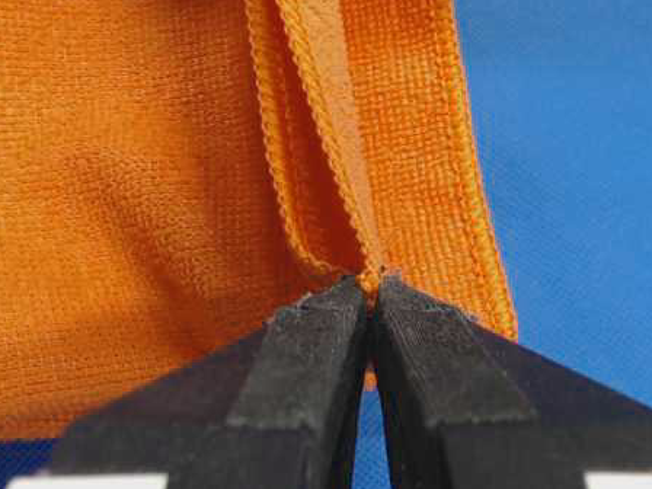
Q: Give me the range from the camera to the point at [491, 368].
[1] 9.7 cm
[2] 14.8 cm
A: 1
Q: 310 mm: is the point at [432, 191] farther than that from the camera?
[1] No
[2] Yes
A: 1
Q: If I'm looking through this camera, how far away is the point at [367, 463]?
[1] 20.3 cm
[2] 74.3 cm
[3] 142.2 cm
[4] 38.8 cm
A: 1
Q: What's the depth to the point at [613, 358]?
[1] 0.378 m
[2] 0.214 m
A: 2
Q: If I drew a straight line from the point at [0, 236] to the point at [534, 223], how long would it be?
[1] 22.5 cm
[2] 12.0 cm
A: 2
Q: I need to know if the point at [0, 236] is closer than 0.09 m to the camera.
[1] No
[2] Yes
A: 1
